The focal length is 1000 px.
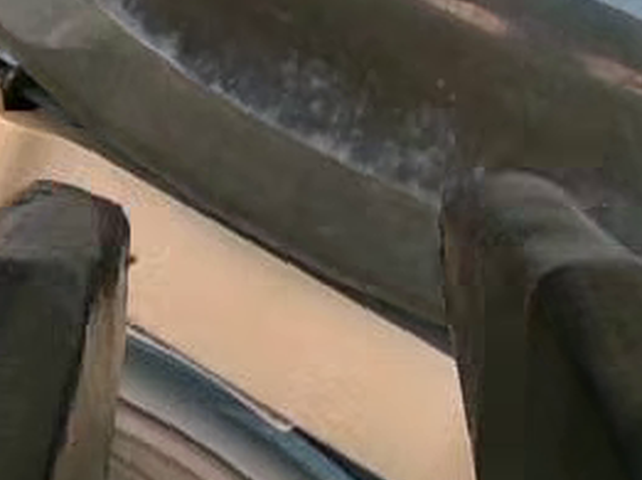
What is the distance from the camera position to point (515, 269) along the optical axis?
0.268 ft

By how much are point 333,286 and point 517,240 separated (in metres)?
0.360

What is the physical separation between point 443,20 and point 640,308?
0.377 m

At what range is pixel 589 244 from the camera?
8.3 cm

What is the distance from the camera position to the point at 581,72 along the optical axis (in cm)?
42.2

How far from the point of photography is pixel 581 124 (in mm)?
424

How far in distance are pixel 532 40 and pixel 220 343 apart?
0.194 meters

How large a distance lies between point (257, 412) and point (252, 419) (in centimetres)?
1.2

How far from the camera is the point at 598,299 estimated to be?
2.90 inches

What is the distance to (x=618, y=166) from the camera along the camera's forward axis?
420mm

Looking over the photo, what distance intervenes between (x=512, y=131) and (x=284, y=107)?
0.101m

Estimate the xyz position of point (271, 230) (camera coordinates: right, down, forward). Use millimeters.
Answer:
(-22, -5, 439)

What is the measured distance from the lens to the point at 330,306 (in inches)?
17.66

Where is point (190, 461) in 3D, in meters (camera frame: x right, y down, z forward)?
(-0.060, 0.100, 0.459)

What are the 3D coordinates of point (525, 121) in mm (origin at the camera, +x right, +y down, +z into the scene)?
(85, -51, 430)

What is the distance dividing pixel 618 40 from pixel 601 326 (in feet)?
1.220

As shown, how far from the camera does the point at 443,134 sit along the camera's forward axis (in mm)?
438

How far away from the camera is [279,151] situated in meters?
0.439
